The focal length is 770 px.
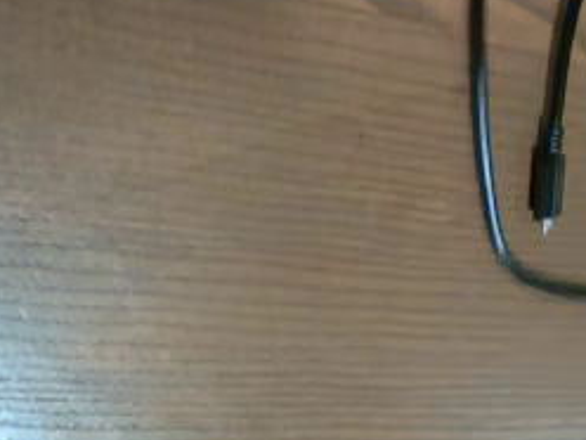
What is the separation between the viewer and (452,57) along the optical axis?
0.796 ft

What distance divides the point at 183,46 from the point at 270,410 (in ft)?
0.371

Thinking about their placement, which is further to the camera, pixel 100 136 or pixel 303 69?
pixel 303 69

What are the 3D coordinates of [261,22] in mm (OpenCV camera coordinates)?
(-9, -53, 208)

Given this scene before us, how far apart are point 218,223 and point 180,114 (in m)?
0.033

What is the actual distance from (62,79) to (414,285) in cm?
13.1

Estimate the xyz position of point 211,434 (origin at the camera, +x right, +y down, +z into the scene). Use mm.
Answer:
(-25, 64, 229)

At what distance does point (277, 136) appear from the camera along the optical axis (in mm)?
218

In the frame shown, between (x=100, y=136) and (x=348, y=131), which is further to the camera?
(x=348, y=131)

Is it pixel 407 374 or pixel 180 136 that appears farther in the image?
pixel 407 374

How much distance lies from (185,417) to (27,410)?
47 mm

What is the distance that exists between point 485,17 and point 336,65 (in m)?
0.055

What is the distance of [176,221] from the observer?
0.208 m

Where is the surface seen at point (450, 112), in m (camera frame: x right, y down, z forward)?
(0.048, -0.033, 0.247)

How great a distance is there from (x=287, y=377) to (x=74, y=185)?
0.091 m

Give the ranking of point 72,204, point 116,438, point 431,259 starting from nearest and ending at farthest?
point 72,204, point 116,438, point 431,259

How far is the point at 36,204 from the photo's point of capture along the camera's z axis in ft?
0.617

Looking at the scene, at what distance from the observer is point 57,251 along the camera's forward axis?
0.635 feet

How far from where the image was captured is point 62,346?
0.199 meters

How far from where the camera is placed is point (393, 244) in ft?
0.810

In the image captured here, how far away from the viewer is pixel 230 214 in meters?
0.216

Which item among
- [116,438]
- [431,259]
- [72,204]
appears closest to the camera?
[72,204]

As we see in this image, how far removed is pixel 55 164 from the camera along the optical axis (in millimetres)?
188
